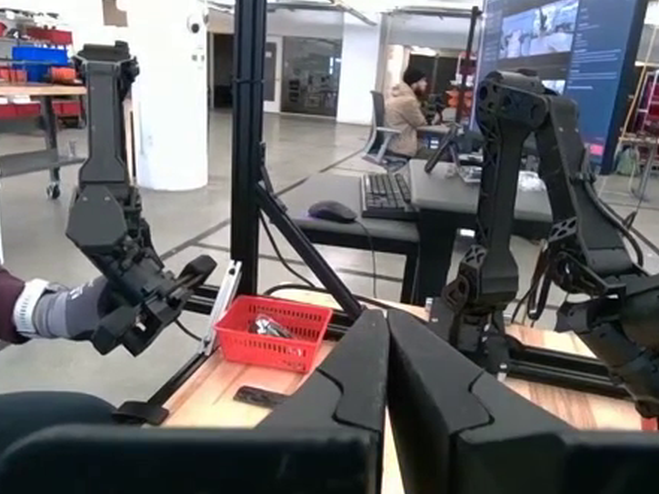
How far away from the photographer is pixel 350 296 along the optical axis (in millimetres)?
759

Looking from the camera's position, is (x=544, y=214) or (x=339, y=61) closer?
(x=544, y=214)

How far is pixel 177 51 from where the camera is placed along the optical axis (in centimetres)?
399.2

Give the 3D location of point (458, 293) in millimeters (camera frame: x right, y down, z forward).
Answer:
(185, 67, 696)

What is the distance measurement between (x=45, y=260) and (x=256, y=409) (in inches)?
112.03

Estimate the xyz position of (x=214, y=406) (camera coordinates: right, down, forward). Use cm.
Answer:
(-14.2, 19.8, 60.4)

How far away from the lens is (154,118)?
416.7 cm

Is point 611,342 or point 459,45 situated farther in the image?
point 459,45

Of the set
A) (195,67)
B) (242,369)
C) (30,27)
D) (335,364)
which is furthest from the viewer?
(30,27)

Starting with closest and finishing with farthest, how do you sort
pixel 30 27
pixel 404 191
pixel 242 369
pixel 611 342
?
1. pixel 611 342
2. pixel 242 369
3. pixel 404 191
4. pixel 30 27

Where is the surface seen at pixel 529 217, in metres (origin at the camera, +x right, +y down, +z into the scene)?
(0.446, -0.066, 1.071)

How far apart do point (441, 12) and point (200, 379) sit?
537.2cm

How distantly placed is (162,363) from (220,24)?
4.311 metres

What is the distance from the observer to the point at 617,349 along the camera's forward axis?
0.476 m

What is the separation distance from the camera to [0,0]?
4.849m

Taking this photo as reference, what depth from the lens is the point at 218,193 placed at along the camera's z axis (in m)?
4.601

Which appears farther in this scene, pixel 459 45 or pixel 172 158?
pixel 459 45

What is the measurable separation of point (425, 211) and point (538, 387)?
1.695 feet

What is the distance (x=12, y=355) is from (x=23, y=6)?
14.356 feet

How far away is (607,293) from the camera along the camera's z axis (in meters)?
0.465

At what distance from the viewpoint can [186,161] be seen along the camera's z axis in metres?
4.349

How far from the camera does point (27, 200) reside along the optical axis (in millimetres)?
3972

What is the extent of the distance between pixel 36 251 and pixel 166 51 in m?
1.924
